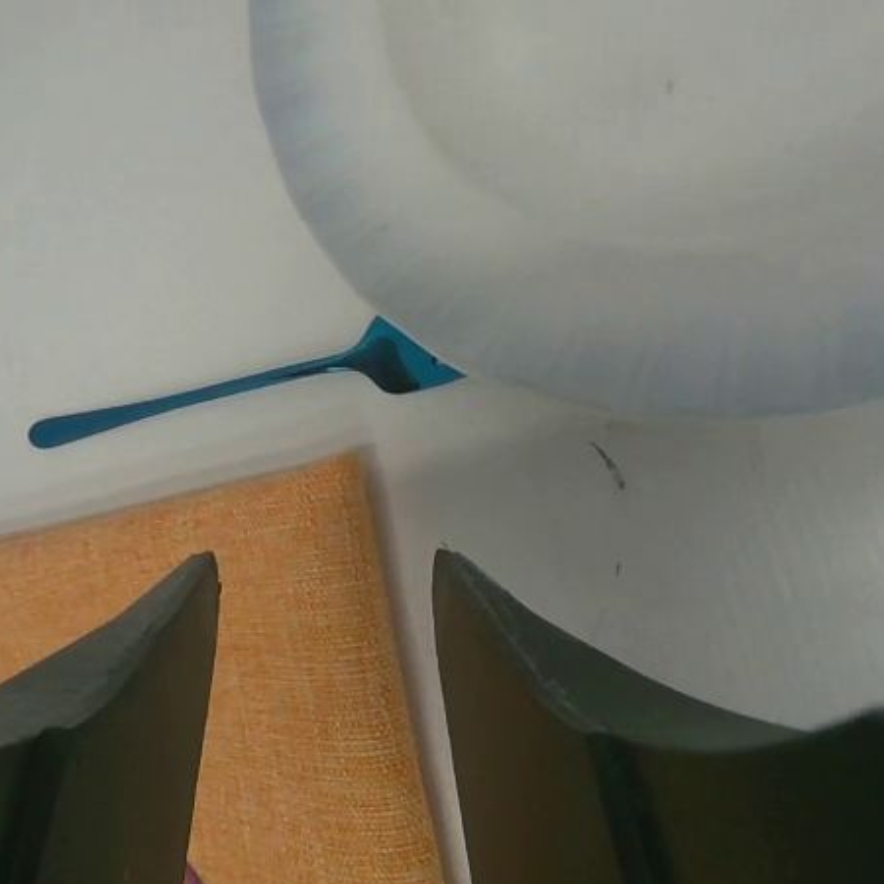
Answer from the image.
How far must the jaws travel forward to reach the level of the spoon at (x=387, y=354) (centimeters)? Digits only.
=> 8.0
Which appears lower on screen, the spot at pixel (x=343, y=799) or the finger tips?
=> the spot at pixel (x=343, y=799)
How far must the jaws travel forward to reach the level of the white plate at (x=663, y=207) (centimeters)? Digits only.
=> 6.3
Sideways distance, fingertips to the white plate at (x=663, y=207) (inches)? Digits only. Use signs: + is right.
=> 2.8
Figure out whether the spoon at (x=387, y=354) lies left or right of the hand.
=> right
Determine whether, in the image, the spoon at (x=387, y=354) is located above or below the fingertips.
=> above
